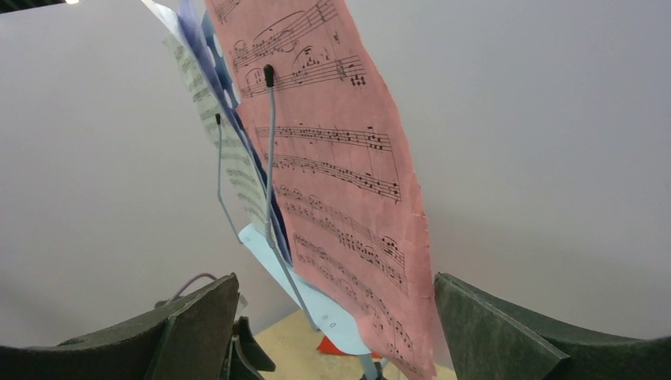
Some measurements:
The camera is separated from the spot at (305, 226) by 27.7cm.
In terms of distance to the camera, between the spot at (556, 185) and the spot at (470, 218) the larger belongs to the spot at (470, 218).
Between the spot at (497, 279) and the spot at (647, 74), the one lying at greater depth is the spot at (497, 279).
The z-distance from the camera to the spot at (616, 181) is 43.7cm.
The depth of the spot at (341, 206) is 20.8cm.
distance from the spot at (616, 181) to the spot at (305, 226) is roughly 41.7cm
